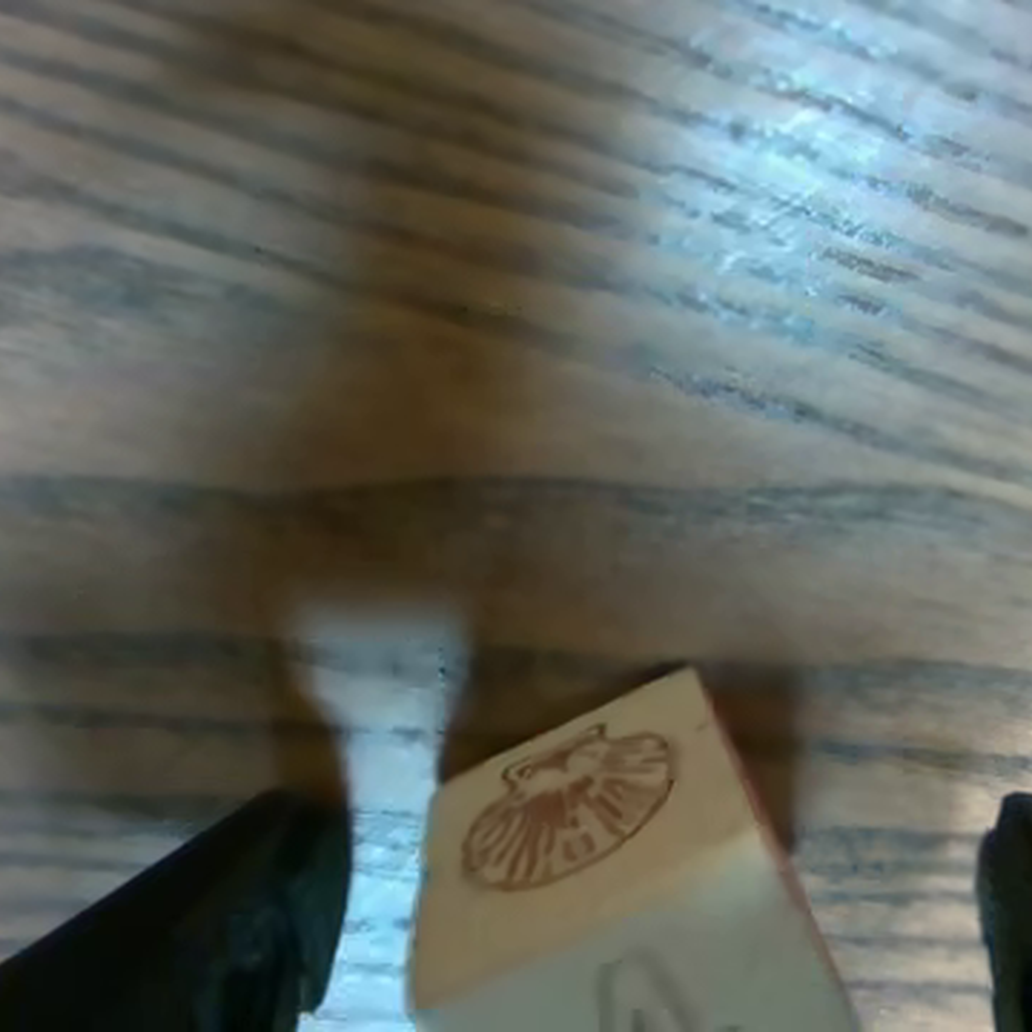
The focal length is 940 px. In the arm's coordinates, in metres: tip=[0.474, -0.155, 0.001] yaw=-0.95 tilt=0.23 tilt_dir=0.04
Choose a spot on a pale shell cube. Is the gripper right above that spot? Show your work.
Pale shell cube: pixel (597, 832)
Where the gripper would land: (615, 846)
Gap right in the picture: about -0.003 m
Gap up in the picture: about 0.011 m
Picture right, in the arm's axes = (cos(yaw), sin(yaw)) = (cos(-0.95), sin(-0.95)) = (0.582, -0.813)
Picture up, in the arm's axes = (-sin(yaw), cos(yaw)) = (0.813, 0.582)
Move = gap right * picture right + gap up * picture up = -0.003 * (0.582, -0.813) + 0.011 * (0.813, 0.582) = (0.007, 0.009) m
Target = tip + move = (0.474, -0.155) + (0.007, 0.009) = (0.481, -0.146) m
Distance to move = sqrt(0.007^2 + 0.009^2) = 0.011 m
Lined up (within 0.02 m)? 0.011 < 0.02, so yes
